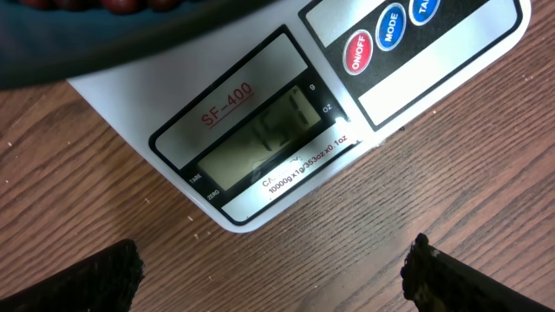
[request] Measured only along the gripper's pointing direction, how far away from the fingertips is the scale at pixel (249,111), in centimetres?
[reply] 3.5 centimetres
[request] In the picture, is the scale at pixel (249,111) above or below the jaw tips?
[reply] Above
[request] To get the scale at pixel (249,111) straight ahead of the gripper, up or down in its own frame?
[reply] Up
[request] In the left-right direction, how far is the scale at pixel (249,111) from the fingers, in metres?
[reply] Left: 0.010 metres
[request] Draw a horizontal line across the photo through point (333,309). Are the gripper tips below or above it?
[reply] Above
